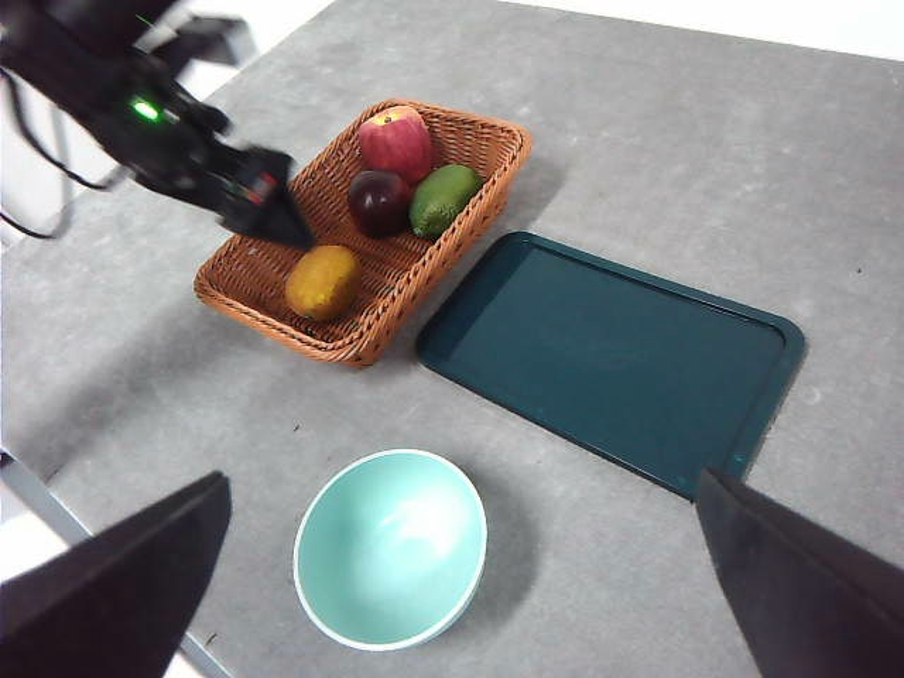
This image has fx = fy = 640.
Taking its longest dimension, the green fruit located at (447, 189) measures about 2.9 in.
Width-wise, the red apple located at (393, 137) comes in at 2.6 in.
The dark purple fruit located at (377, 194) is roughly 2.2 in across.
